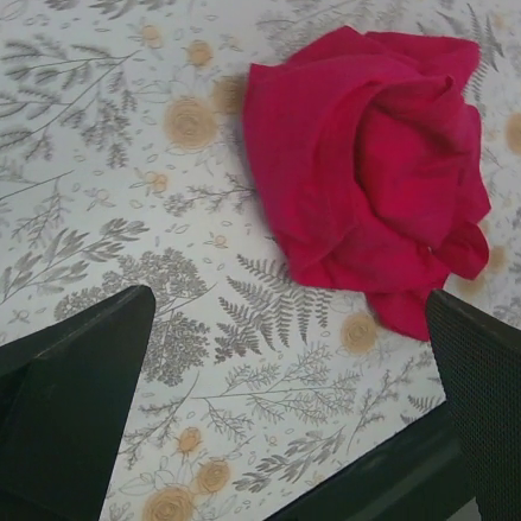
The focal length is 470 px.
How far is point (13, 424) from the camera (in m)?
0.08
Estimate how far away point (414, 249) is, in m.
0.41
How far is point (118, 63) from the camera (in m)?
0.33
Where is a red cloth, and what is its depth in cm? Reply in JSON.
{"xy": [331, 195], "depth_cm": 33.7}
